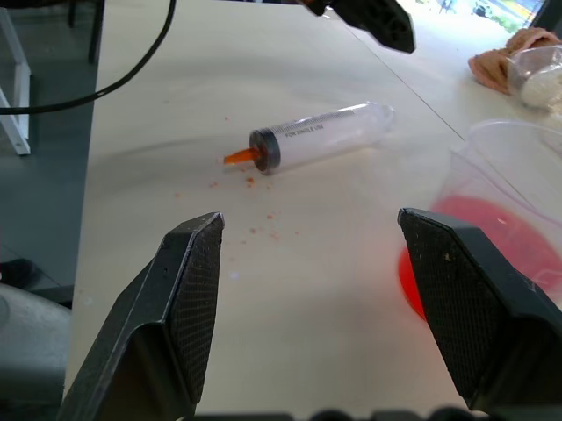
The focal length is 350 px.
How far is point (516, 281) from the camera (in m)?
0.063
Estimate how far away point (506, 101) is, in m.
0.492
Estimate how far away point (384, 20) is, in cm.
24.0
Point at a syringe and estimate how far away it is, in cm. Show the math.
Location: (318, 135)
Endpoints: (304, 119), (314, 160)
Size in pixels = √((314 − 304)² + (160 − 119)²) = 42 px
Real size ≈ 3.9 cm
Distance from the camera = focal length × real size / size in pixels = 350 × 3.9 / 42 = 32.5 cm
